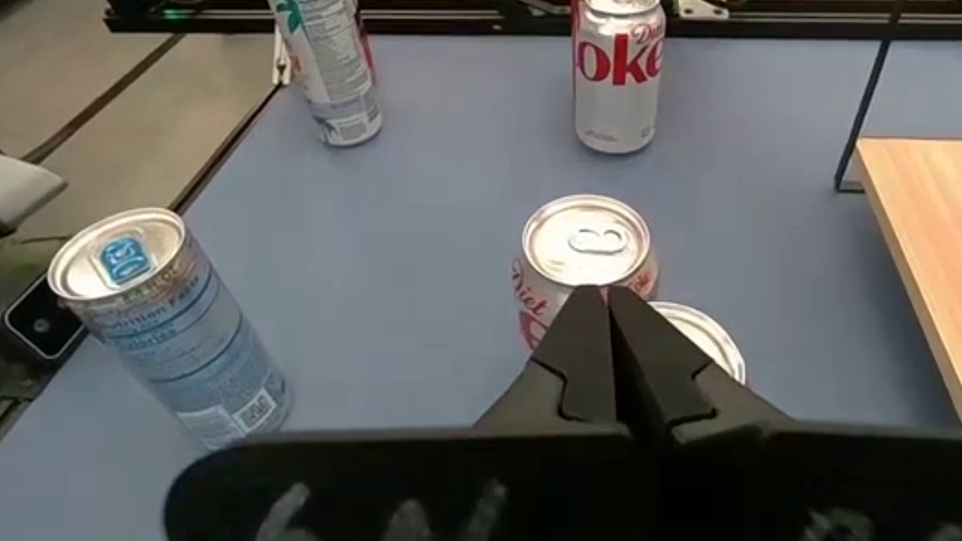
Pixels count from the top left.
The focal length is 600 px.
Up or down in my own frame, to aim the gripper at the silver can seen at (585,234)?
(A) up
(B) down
B
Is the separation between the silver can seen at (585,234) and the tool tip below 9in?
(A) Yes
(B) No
A
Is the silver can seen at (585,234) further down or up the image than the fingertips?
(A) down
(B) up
B
